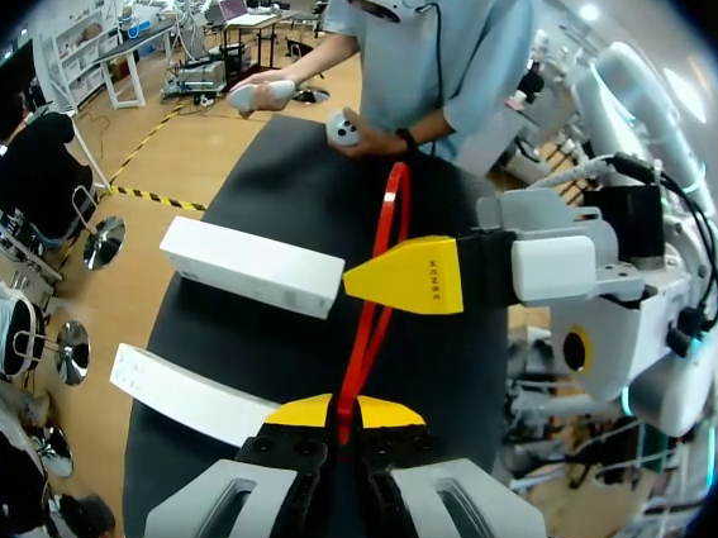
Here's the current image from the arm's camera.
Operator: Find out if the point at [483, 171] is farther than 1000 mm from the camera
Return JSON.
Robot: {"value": true}
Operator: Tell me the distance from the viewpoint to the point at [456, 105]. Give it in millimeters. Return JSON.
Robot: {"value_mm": 474}
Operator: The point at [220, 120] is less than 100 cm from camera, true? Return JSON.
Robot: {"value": false}
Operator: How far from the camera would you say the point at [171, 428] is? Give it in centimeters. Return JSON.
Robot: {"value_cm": 29.8}
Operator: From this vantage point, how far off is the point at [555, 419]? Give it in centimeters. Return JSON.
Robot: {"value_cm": 94.3}
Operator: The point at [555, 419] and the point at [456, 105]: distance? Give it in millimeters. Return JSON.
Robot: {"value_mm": 1456}
